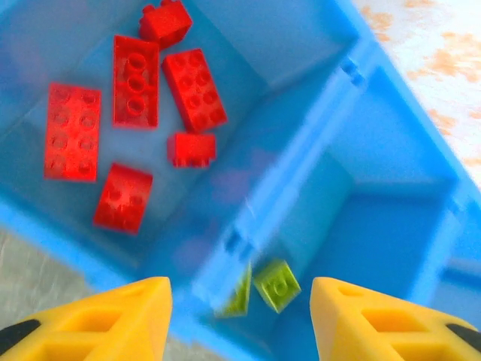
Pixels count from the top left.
Question: how long is the small red lego at [186, 69]
[centimeters] Answer in a sentence.
Answer: It comes to about 6.2 cm.

Question: For the small red lego at [186, 69], is its width over 6 cm? (yes/no)
Answer: no

Question: Does the square lime brick at [276, 283] measure less than 7 cm from side to side? (yes/no)
Answer: yes

Question: Can you estimate how far the square lime brick at [276, 283] is from the small red lego at [186, 69]? [centimeters] Answer in a sentence.
Answer: It comes to 20.1 cm.

